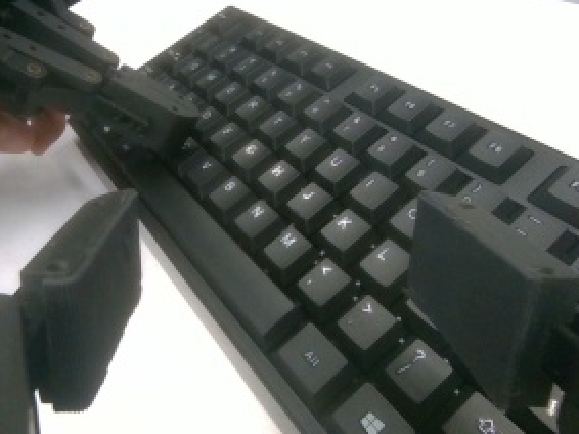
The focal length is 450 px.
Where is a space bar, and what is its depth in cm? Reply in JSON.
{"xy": [262, 310], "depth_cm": 14.9}
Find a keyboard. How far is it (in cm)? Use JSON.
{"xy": [281, 213], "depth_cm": 17.5}
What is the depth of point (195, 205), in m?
0.187
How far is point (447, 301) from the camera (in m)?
0.085
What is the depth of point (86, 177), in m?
0.249
